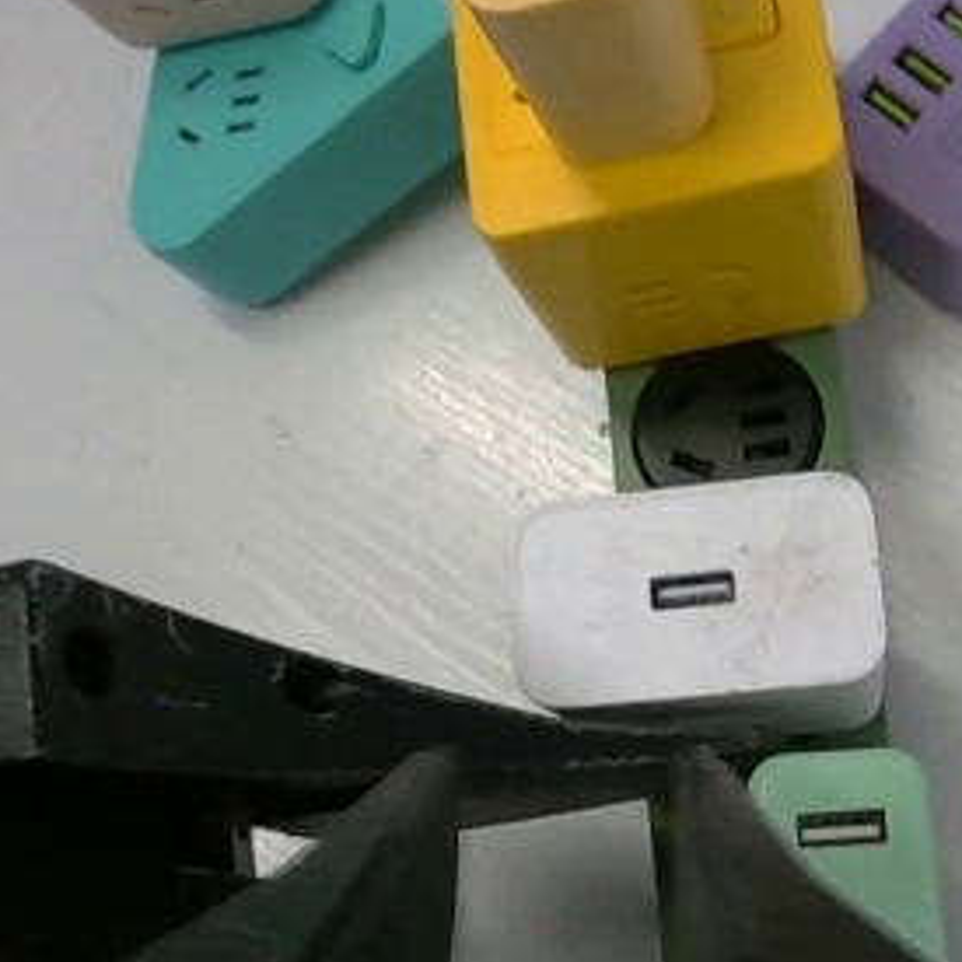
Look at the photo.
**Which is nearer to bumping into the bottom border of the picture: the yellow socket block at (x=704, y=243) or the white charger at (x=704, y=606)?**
the white charger

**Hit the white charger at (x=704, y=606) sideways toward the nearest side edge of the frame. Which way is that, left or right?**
right

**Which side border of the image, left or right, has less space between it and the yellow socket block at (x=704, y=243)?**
right

